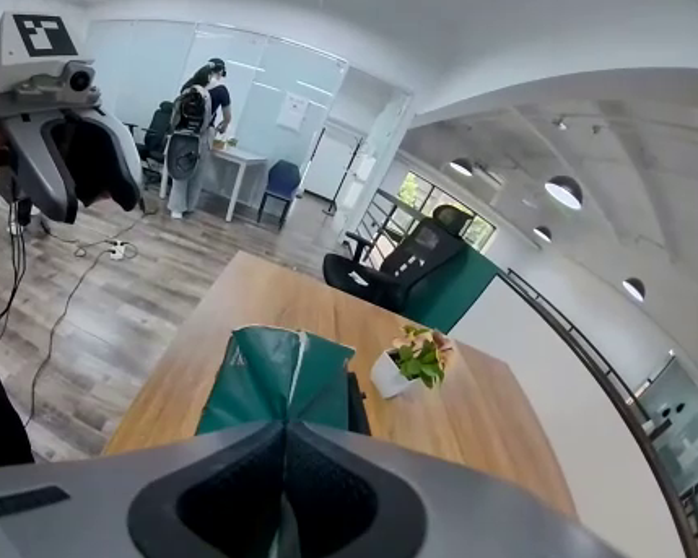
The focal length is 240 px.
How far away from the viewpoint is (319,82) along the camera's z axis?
293.6 cm

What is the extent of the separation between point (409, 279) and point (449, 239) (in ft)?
1.155

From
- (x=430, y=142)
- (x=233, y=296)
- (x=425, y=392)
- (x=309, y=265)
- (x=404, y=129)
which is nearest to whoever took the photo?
(x=233, y=296)

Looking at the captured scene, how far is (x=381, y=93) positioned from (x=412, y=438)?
183.72 inches

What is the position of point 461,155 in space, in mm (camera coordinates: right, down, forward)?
(2360, -2517, 4813)

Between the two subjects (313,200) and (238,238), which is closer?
(238,238)

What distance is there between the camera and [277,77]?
9.237 feet

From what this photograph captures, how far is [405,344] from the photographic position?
38.8 cm

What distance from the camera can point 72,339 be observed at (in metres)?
0.699

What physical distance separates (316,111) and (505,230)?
471.3 cm

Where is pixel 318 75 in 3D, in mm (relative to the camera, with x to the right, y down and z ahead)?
(-285, -2798, 2892)

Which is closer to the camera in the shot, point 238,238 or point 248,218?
point 238,238

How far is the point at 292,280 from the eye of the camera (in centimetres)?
59.1

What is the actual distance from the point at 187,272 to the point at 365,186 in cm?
295.4

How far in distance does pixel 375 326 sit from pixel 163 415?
486 millimetres

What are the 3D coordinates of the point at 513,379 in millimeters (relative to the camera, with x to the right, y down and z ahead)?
(607, 343, 800)

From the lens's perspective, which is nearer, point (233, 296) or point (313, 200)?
point (233, 296)

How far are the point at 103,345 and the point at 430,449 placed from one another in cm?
139.5

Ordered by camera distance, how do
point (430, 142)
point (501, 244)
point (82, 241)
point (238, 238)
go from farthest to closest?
point (501, 244)
point (430, 142)
point (238, 238)
point (82, 241)

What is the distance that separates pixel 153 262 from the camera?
1473 millimetres

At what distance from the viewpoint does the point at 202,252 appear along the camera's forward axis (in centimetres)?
190.5

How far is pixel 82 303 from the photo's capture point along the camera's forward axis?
0.871 m

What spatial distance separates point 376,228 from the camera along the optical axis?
3683 millimetres
